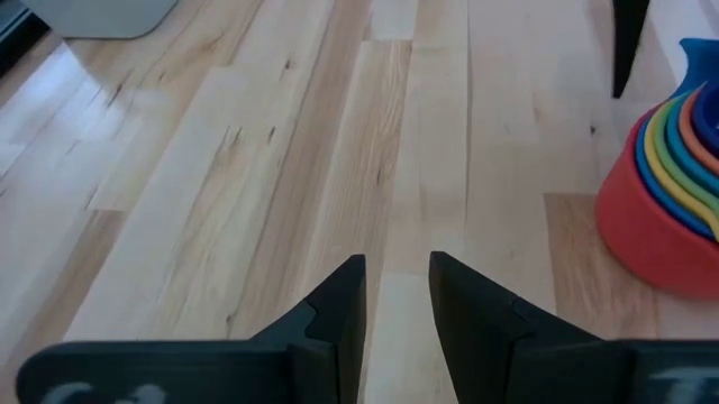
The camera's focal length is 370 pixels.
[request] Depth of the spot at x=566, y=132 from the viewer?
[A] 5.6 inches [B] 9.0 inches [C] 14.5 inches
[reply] B
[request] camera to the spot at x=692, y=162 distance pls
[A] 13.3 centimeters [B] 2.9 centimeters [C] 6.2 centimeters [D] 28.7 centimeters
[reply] A
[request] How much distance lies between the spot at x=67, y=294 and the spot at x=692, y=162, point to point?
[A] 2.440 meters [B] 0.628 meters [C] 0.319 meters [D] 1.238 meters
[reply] C
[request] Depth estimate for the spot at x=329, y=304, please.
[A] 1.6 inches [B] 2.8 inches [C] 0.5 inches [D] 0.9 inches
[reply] B
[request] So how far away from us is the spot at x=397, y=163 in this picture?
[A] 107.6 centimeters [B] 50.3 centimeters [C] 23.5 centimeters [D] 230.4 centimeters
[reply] C
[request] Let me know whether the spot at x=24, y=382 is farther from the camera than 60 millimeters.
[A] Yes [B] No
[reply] B
